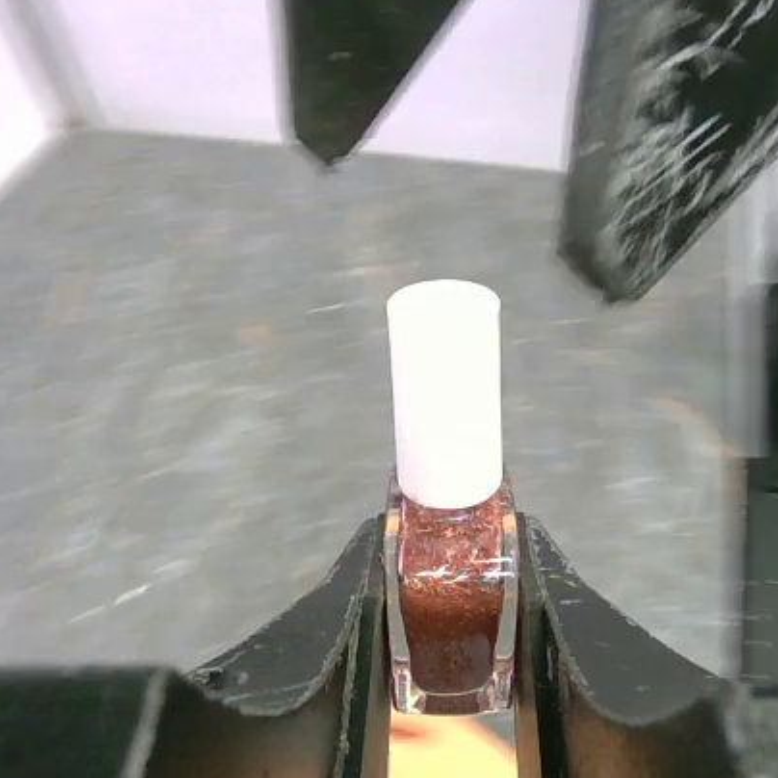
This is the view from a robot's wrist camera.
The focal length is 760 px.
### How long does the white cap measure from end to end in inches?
Around 1.3 inches

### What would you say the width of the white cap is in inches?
Around 0.6 inches

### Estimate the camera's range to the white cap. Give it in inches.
Around 3.9 inches

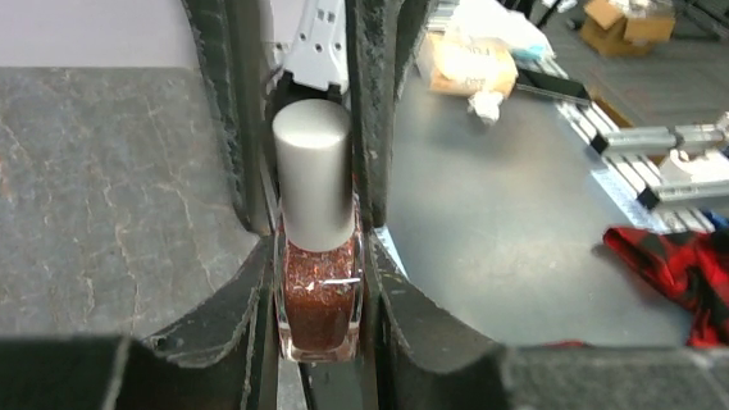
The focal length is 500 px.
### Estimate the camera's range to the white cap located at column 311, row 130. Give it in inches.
Around 3.7 inches

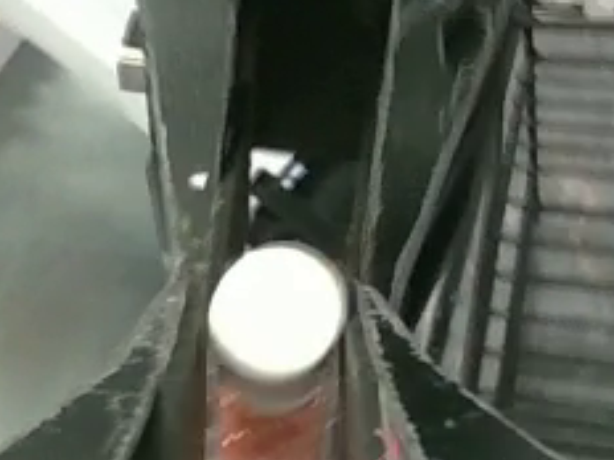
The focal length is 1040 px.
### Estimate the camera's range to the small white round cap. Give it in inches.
Around 5.0 inches

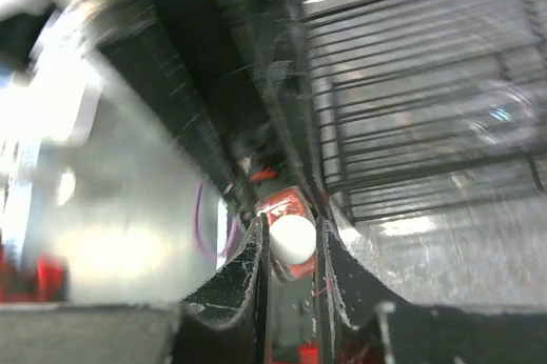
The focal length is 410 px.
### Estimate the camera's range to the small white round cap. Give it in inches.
Around 5.1 inches

